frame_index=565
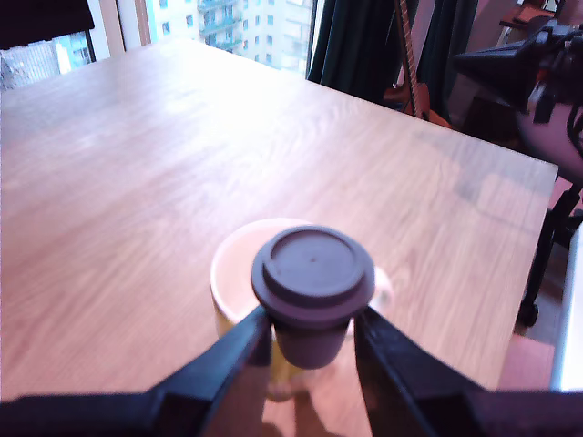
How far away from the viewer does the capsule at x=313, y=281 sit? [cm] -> Around 9.7 centimetres
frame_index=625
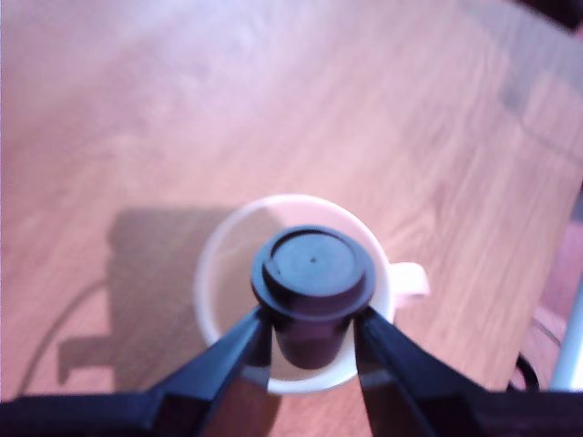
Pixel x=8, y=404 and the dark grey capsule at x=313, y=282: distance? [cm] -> Around 6.1 centimetres
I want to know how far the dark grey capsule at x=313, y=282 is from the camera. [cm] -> Around 9.7 centimetres
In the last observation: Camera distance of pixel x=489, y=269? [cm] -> Around 27.5 centimetres
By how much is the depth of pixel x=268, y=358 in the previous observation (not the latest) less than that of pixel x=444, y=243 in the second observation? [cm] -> 15.7 centimetres
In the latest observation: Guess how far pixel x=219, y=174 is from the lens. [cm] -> Around 27.4 centimetres
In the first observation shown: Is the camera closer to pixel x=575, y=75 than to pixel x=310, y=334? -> No
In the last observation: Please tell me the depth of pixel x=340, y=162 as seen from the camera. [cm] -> Around 29.3 centimetres
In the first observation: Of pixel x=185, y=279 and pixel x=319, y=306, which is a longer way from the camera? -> Pixel x=185, y=279
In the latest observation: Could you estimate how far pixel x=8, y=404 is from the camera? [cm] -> Around 5.8 centimetres
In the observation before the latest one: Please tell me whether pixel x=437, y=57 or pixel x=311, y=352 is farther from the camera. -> Pixel x=437, y=57
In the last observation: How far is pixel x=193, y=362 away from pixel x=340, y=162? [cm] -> Around 22.0 centimetres
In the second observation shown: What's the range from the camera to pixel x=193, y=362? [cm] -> Around 9.3 centimetres
